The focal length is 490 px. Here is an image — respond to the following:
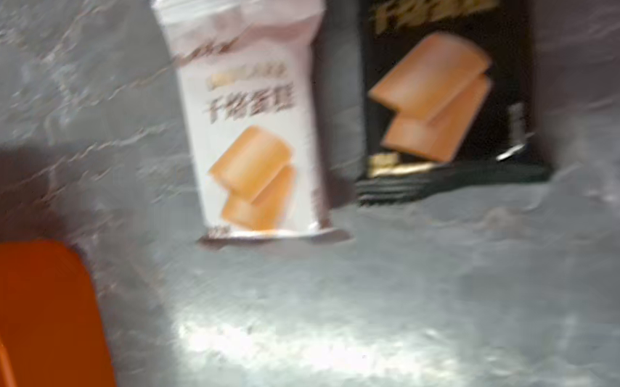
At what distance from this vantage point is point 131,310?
0.663 feet

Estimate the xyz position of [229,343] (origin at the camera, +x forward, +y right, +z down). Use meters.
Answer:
(0.196, -0.033, 0.056)

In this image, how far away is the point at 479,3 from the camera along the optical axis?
0.449 ft

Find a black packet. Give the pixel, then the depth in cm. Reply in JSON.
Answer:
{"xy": [441, 46], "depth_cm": 14.2}

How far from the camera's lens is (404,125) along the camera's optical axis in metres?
0.149

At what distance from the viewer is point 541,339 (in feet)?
0.570

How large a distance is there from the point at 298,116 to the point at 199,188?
2.11 inches

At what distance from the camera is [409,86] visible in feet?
0.480

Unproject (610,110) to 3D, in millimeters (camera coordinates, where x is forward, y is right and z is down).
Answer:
(153, 80, -22)

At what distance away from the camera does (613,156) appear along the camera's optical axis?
15.6 cm

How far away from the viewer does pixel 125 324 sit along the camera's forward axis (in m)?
0.204

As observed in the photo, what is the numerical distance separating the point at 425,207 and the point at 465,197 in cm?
1.2

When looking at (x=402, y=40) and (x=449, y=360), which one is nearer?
(x=402, y=40)

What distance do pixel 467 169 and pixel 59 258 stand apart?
0.158 meters

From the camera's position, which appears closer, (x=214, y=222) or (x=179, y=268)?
(x=214, y=222)

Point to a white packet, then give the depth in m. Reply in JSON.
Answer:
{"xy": [249, 105], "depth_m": 0.155}

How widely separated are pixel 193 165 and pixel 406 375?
0.338ft

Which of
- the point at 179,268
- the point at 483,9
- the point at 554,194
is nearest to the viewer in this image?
the point at 483,9

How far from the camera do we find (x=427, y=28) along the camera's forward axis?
0.141 m
